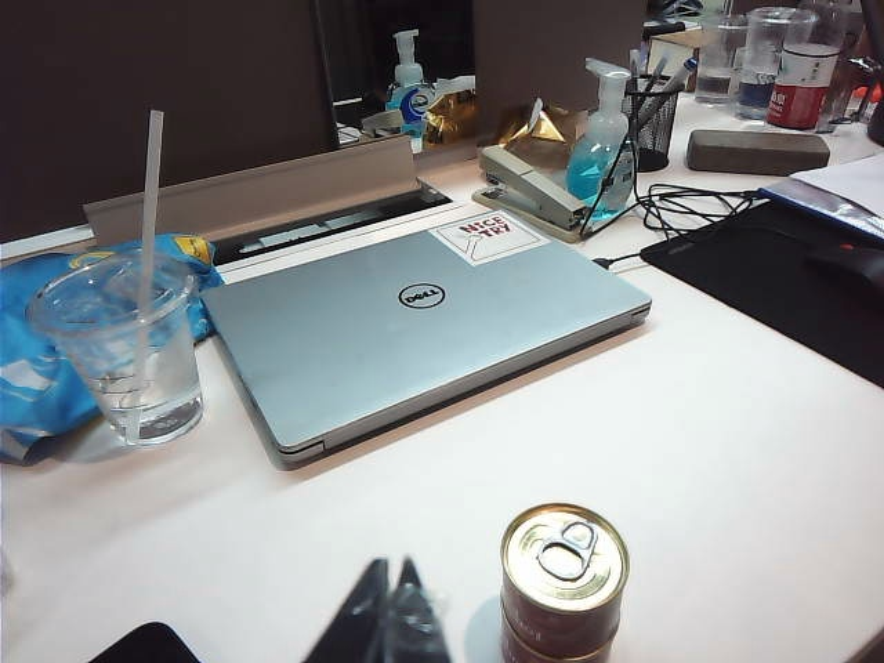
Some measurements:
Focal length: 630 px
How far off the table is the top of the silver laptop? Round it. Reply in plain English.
Its top is 2 cm up.
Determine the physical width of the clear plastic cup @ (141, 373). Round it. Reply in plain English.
roughly 8 cm
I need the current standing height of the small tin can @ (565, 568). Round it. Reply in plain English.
Its top is 7 cm up.
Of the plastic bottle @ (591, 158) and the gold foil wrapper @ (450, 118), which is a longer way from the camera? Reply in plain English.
My answer is the gold foil wrapper.
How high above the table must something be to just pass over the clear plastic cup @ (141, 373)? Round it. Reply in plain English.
It reaches 11 cm.
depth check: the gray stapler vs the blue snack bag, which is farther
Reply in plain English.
The gray stapler sits farther back.
